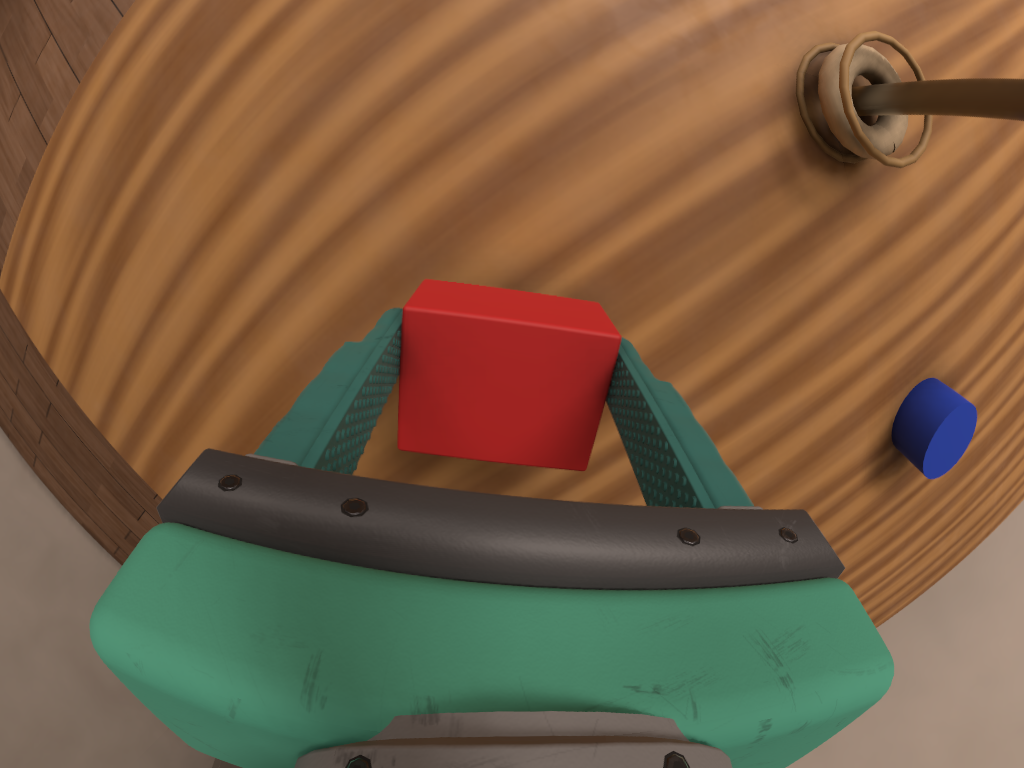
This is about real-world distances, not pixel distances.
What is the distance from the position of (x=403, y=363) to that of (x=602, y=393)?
3.35 inches

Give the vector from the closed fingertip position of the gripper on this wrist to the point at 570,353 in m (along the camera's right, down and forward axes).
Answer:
(0.026, 0.005, -0.023)

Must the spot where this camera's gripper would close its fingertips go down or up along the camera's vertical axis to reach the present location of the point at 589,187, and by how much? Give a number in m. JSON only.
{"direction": "up", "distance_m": 0.094}

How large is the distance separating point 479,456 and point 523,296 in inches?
3.05

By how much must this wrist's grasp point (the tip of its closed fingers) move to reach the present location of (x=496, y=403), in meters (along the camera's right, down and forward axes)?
(-0.004, 0.026, -0.014)

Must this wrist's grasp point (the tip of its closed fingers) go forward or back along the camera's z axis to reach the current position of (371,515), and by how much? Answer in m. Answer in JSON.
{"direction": "back", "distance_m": 0.138}

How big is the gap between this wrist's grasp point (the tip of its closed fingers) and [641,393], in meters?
0.074

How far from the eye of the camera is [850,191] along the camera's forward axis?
23.0cm

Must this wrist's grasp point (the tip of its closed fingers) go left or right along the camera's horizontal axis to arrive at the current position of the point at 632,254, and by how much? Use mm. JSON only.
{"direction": "right", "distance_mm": 74}

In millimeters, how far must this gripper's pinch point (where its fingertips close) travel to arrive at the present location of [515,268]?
72

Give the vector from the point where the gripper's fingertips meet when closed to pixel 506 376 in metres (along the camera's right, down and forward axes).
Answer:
(0.000, 0.014, -0.019)

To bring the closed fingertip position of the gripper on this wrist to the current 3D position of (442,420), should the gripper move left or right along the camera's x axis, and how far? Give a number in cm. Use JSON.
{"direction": "left", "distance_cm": 2.8}

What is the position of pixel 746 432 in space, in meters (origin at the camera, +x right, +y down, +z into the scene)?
(0.178, 0.037, 0.312)

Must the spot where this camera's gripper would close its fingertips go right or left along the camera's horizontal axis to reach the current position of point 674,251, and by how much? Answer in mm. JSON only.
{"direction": "right", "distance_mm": 100}

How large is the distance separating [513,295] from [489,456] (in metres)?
0.076

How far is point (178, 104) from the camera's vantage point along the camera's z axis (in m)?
0.199

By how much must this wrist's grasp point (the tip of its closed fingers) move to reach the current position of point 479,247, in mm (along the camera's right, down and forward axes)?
(-16, -61, 45)

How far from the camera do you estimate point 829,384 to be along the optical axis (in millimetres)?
295

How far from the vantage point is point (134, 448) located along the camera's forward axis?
317 mm

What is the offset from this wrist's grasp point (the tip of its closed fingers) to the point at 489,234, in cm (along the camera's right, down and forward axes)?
(-1.1, -6.8, 4.2)
